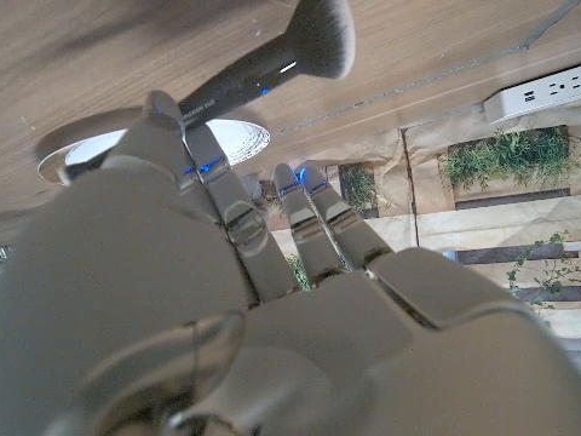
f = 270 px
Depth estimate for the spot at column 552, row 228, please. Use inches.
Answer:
Approx. 22 inches
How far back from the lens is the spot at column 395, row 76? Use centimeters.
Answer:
Approx. 31 centimeters
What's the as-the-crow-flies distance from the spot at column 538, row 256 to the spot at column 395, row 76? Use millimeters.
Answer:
Approx. 508 millimeters
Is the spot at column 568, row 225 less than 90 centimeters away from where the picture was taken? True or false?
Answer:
True
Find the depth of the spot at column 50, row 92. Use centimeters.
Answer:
Approx. 17 centimeters
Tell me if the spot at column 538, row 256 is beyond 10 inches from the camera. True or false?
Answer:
True
